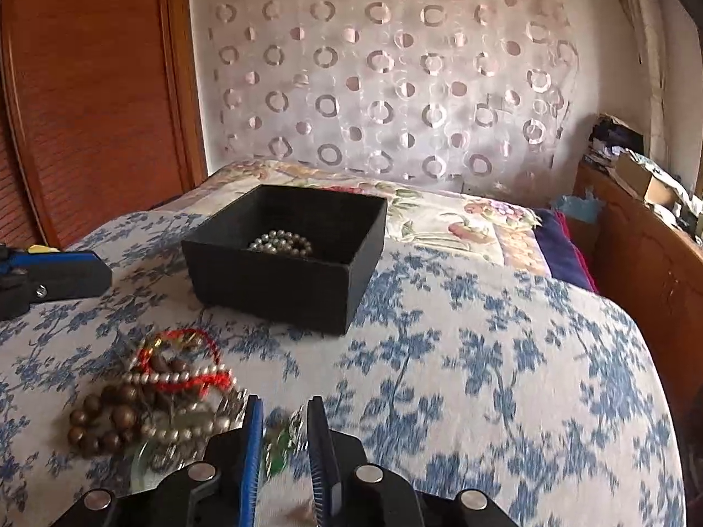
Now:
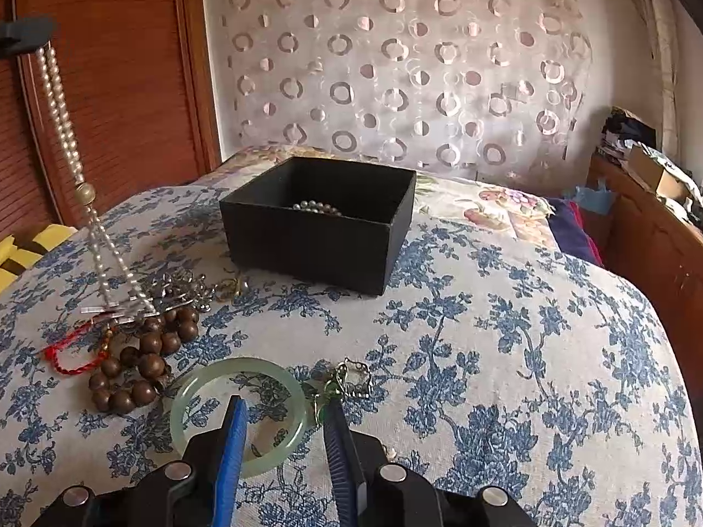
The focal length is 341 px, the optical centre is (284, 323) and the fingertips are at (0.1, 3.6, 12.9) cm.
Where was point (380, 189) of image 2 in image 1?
[349, 219]
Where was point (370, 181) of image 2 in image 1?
[339, 212]
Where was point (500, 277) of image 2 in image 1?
[473, 309]
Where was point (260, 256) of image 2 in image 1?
[223, 295]
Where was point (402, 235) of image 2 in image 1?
[370, 268]
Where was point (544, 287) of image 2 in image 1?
[520, 317]
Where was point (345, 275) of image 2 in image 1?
[306, 315]
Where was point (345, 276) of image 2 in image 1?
[306, 316]
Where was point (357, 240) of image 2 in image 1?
[316, 282]
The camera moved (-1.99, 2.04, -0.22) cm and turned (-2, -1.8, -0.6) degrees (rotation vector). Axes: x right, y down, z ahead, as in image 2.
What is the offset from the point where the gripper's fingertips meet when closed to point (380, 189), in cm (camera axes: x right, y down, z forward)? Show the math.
Same point in image 1: (349, 219)
Lens distortion: too large to triangulate
Depth by eye ≈ 28.8 cm
Right of the camera ≈ 8.9 cm
Down from the camera ≈ -12.4 cm
Offset = (right, down, depth) - fingertips = (8.9, -12.4, 28.8) - (0.1, 3.6, 12.9) = (8.8, -16.0, 15.9) cm
Between the fingers? no
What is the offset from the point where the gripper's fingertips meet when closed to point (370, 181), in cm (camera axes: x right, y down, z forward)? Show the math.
Same point in image 1: (339, 212)
Lens distortion: too large to triangulate
Depth by eye ≈ 28.9 cm
Right of the camera ≈ 8.0 cm
Down from the camera ≈ -13.1 cm
Offset = (right, down, depth) - fingertips = (8.0, -13.1, 28.9) - (0.1, 3.6, 12.9) = (7.9, -16.7, 16.0) cm
Between the fingers? no
